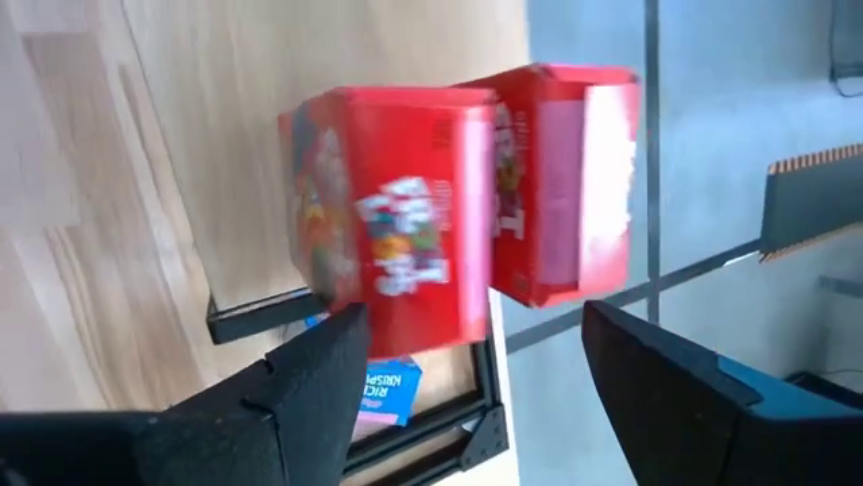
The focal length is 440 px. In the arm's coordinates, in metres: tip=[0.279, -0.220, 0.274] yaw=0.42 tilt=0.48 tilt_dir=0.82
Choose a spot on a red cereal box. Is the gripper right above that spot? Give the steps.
Red cereal box: at (387, 146)
Where the gripper would land: (458, 303)
Offset right in the image ≈ -0.021 m
Offset up in the image ≈ 0.042 m
Image right, in the arm's axes = (cos(yaw), sin(yaw)) = (cos(0.42), sin(0.42)) = (0.913, 0.408)
Image up, in the arm's axes = (-sin(yaw), cos(yaw)) = (-0.408, 0.913)
Move = offset right × image right + offset up × image up = -0.021 × (0.913, 0.408) + 0.042 × (-0.408, 0.913) = (-0.036, 0.030) m
Target = tip + move = (0.279, -0.220) + (-0.036, 0.030) = (0.243, -0.190) m
Distance to move = √((-0.036)² + 0.030²) = 0.047 m
Lined up (within 0.02 m)? 0.047 ≥ 0.02, so no
